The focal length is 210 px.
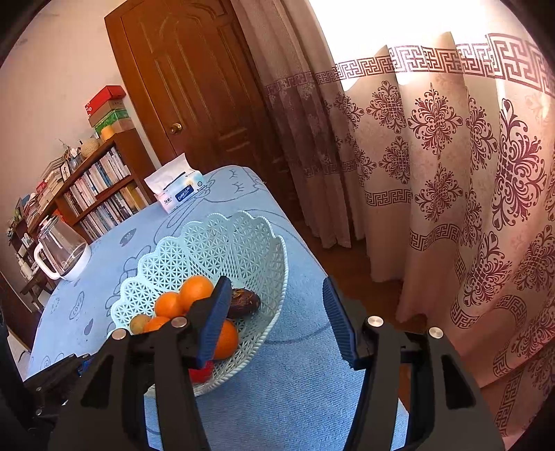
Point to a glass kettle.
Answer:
(61, 250)

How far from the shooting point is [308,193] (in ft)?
3.364

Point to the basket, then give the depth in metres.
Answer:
[243,239], 0.243 metres

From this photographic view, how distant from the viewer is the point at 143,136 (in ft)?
3.527

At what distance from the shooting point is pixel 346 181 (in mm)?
900

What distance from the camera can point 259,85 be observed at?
1041mm

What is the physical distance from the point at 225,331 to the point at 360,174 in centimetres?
71.6

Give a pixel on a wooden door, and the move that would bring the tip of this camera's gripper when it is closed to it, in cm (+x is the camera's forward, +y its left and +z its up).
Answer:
[194, 87], offset (85.8, 47.2, 85.3)

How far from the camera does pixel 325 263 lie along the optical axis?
1093 mm

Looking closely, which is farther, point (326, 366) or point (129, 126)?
point (129, 126)

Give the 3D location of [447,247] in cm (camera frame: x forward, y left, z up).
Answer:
(42.2, -45.1, -5.3)

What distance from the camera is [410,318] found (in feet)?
2.107

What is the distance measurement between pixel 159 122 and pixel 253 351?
1.380 meters

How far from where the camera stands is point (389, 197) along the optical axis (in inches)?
23.61

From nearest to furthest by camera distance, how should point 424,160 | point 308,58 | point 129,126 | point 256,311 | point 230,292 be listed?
point 230,292
point 256,311
point 424,160
point 308,58
point 129,126

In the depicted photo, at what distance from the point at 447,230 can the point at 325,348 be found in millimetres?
477

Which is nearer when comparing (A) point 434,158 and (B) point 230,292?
(B) point 230,292

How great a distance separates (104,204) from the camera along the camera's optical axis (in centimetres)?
109.3

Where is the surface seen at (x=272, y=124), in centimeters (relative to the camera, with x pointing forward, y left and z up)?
(117.0, 1.9, 61.4)

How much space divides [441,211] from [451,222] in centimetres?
5.0

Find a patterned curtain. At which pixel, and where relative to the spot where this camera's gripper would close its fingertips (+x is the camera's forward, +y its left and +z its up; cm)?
[434,173], offset (19.0, -30.6, 13.9)
